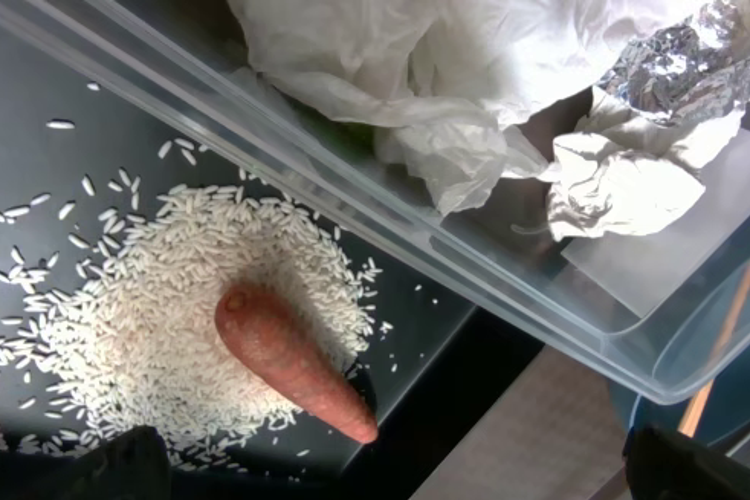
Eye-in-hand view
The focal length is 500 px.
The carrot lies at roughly 181 millimeters from the camera.
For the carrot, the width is 23 millimeters.
